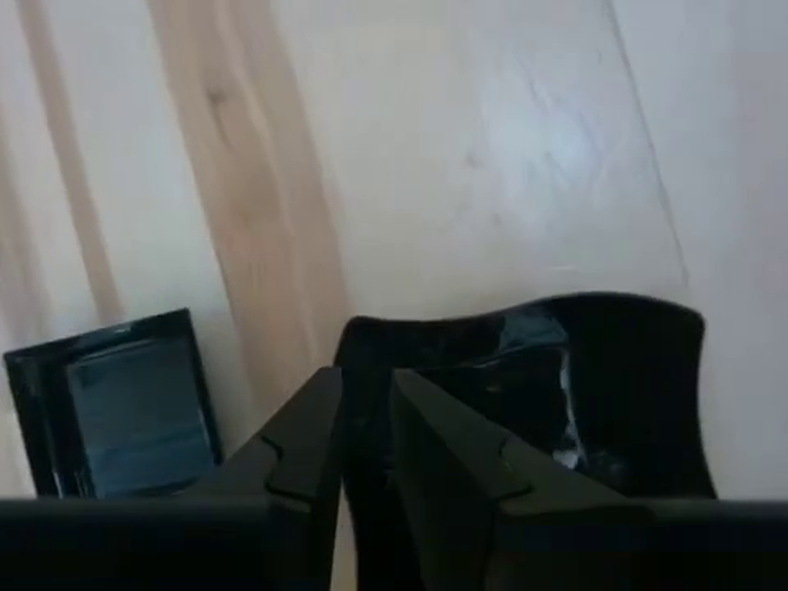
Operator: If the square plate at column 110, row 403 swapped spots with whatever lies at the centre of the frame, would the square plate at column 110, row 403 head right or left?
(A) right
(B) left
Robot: (A)
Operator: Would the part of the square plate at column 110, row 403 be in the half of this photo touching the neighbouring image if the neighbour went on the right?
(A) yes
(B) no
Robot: (B)
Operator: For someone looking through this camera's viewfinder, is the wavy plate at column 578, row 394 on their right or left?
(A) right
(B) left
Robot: (A)
